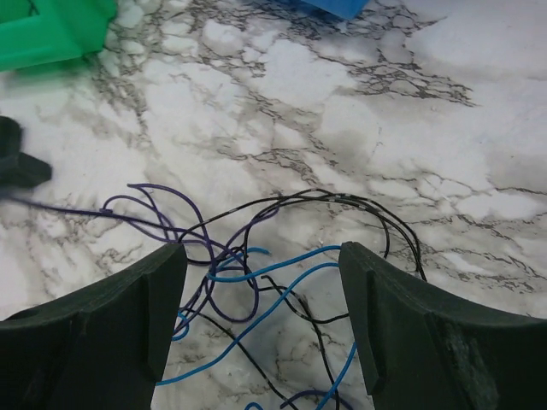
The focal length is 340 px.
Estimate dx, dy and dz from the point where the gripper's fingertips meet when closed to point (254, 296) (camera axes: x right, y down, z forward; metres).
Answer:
(-0.006, 0.029, 0.033)

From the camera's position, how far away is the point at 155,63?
24.5cm

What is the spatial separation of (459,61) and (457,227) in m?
0.09

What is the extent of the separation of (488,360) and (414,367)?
0.03m

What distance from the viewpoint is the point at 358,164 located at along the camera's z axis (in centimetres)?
18.3

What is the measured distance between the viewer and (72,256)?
22.4 centimetres

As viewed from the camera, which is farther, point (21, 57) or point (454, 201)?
point (21, 57)

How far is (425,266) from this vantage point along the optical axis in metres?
0.16

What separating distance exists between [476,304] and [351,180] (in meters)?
0.11

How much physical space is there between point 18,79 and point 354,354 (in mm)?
342

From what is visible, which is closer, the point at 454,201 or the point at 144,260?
the point at 144,260

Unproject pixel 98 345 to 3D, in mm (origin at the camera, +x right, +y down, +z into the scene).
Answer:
(-41, 32, 77)

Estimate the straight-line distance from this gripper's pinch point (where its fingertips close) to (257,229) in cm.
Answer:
4.3

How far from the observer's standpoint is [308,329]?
0.17m

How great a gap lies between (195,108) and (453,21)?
16.4 cm

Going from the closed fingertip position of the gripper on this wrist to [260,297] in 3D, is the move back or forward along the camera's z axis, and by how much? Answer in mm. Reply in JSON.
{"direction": "forward", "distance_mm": 32}

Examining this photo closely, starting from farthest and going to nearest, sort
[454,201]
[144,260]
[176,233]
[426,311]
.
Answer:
[176,233], [454,201], [144,260], [426,311]

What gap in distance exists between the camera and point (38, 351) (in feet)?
0.19

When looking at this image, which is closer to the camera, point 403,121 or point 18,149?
point 403,121

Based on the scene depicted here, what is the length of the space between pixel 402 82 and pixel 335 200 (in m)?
0.08

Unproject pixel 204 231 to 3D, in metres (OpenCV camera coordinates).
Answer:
(-0.042, 0.015, 0.200)

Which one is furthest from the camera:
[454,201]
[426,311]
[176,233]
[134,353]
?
[176,233]

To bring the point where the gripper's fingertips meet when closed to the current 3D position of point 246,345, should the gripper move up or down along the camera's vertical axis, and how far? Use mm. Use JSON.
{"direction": "down", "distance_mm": 54}

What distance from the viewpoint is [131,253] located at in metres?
0.21

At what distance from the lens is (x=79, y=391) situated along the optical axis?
0.232 ft

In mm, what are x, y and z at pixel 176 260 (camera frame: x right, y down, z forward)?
(-40, 21, 135)

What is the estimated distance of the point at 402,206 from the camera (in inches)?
6.74
